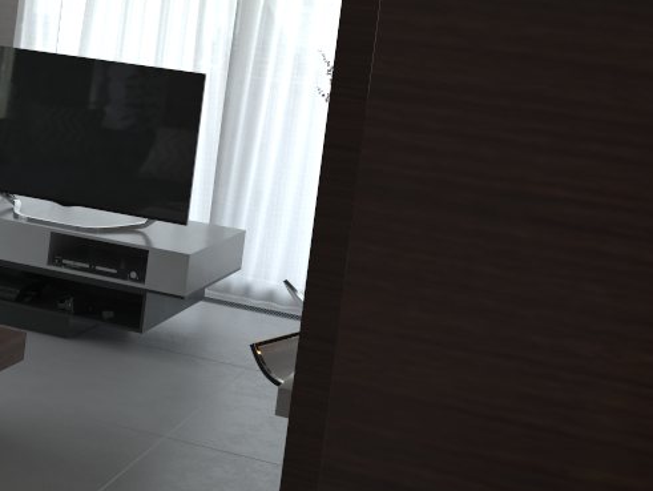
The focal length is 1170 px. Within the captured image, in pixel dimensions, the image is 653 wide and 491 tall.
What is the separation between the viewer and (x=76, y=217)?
18.7 feet

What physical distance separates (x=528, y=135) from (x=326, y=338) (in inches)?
72.1

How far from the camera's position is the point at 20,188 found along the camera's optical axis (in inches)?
219

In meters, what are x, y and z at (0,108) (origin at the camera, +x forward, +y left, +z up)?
(5.52, 1.57, 0.65)

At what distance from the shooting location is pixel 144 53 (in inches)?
266

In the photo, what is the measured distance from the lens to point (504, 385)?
73 centimetres

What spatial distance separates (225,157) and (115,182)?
134cm

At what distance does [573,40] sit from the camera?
27.2 inches

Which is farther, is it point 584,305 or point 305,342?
point 305,342

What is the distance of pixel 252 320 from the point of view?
634 centimetres

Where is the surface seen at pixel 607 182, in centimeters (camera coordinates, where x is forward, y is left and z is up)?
(70, -16, 4)

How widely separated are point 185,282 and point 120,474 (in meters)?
1.35

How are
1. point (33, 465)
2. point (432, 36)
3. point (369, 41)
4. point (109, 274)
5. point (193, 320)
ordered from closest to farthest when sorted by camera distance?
point (432, 36) → point (369, 41) → point (33, 465) → point (109, 274) → point (193, 320)

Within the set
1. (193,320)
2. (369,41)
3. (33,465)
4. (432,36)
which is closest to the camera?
(432,36)

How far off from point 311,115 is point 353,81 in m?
4.13

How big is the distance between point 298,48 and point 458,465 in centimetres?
587

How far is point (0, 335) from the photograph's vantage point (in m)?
4.10

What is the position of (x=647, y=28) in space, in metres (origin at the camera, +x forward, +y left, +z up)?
(0.68, -0.18, 0.12)

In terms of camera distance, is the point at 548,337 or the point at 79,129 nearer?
the point at 548,337

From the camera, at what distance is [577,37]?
0.69m

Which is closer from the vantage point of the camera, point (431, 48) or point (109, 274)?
point (431, 48)

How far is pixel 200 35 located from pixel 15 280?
1.89m

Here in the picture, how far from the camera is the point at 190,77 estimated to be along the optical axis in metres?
5.29
